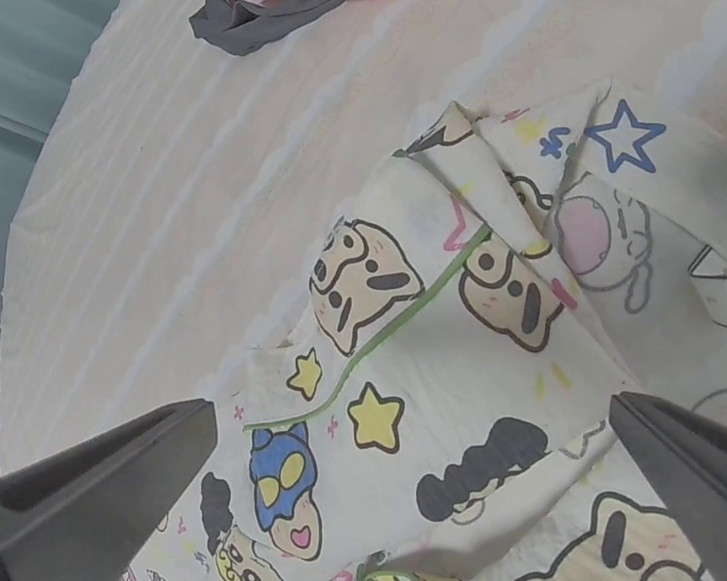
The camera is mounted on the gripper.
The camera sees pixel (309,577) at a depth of 6.6 inches.
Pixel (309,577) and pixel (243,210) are 8.0 inches apart.
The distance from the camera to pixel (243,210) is 10.7 inches.
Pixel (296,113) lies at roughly 9.9 inches from the camera.
